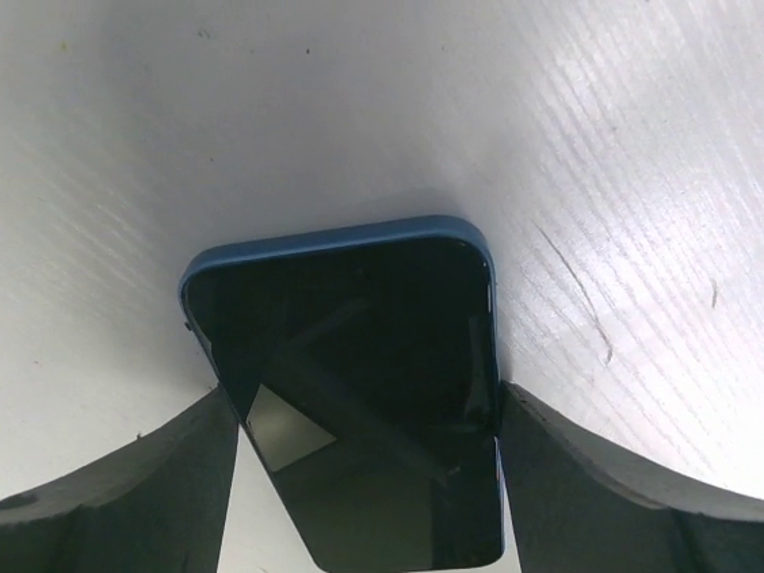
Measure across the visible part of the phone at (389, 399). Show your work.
Actual size ≈ 7.0 cm
Opposite edges: (242, 421), (498, 384)
Apparent size = √((498 - 242)² + (421 - 384)²) = 259 px
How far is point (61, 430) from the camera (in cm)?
16.1
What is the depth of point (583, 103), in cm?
10.0
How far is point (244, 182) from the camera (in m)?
0.110
